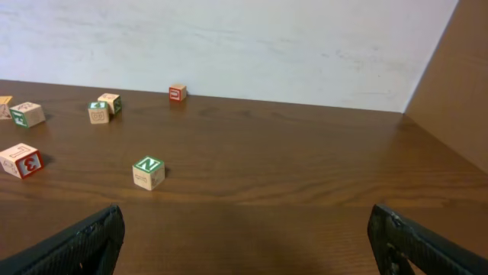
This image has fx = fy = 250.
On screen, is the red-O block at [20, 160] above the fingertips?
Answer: yep
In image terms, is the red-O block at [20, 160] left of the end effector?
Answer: yep
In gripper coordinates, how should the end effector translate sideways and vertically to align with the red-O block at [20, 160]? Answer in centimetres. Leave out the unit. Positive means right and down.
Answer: [-27.6, 8.2]
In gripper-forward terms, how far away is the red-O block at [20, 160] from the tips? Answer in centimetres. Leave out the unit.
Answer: 19.2
